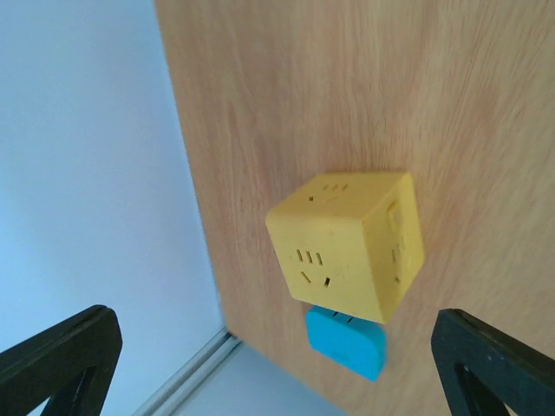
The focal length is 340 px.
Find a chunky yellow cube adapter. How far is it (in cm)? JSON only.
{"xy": [345, 234], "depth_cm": 15.1}
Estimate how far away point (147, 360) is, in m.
0.39
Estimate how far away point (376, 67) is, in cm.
16.5
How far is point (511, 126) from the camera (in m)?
0.14
